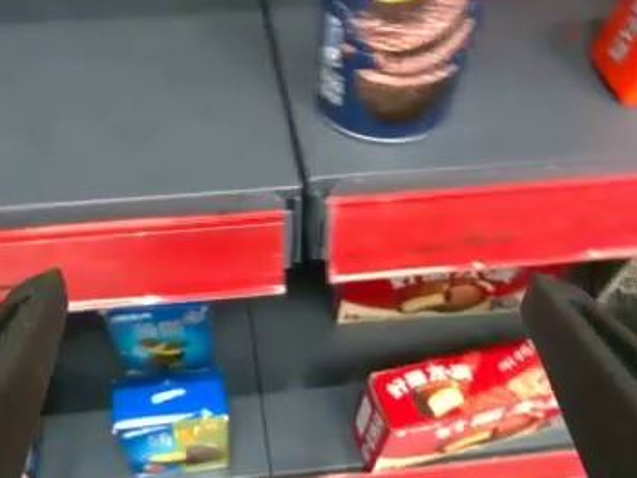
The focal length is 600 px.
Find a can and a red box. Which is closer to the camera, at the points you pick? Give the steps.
Can: pixel (395, 24), depth ≈ 25.7 cm
Red box: pixel (444, 404), depth ≈ 54.9 cm
Comparison: 25.7 < 54.9
Answer: can
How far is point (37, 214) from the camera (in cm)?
26.5
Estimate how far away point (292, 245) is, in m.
0.298
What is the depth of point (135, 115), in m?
0.298
